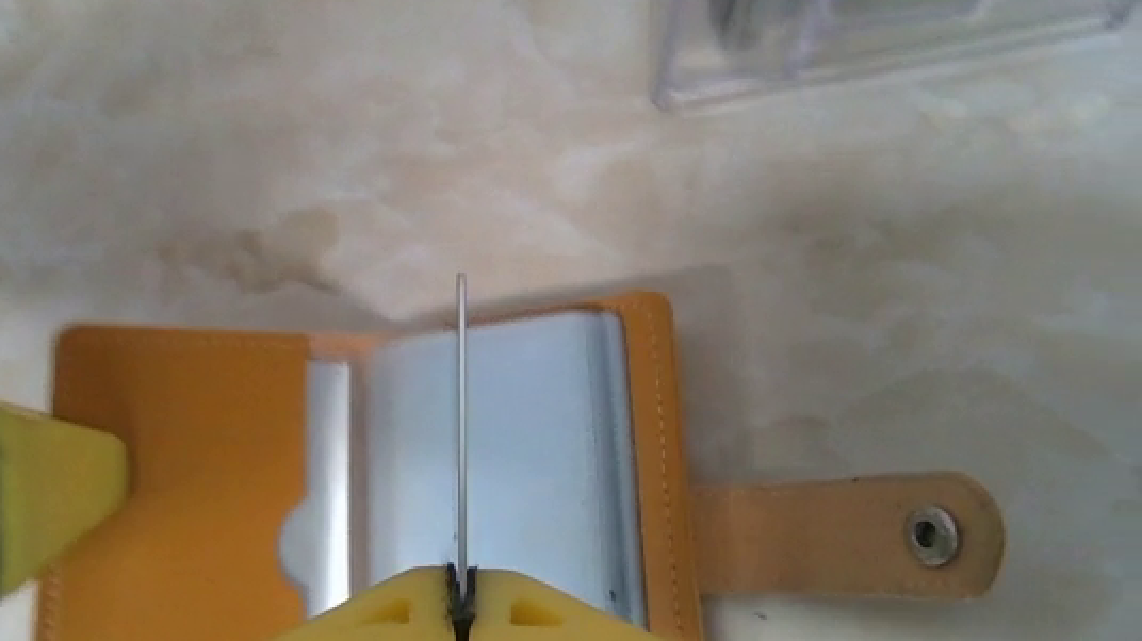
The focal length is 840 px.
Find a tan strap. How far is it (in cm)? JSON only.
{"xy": [827, 537], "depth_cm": 14.9}
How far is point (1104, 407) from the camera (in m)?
0.151
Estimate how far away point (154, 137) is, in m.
0.303
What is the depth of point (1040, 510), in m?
0.152
